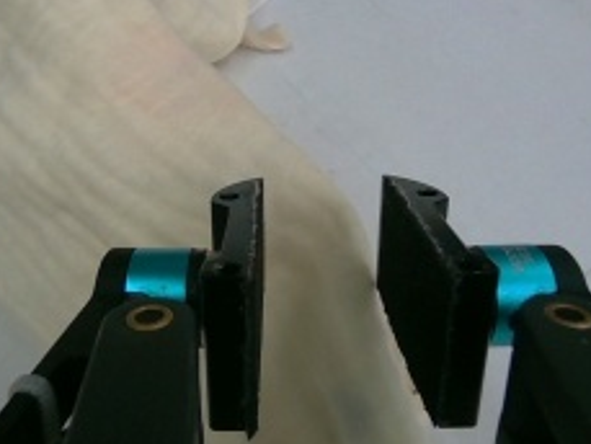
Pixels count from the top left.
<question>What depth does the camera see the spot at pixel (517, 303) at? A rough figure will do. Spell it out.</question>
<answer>Eight centimetres</answer>
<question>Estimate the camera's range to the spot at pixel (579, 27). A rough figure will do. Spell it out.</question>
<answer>Twenty-six centimetres</answer>
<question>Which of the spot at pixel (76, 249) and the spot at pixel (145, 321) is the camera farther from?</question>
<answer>The spot at pixel (76, 249)</answer>
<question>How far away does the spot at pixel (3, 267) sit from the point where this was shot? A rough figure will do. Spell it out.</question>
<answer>Eighteen centimetres</answer>
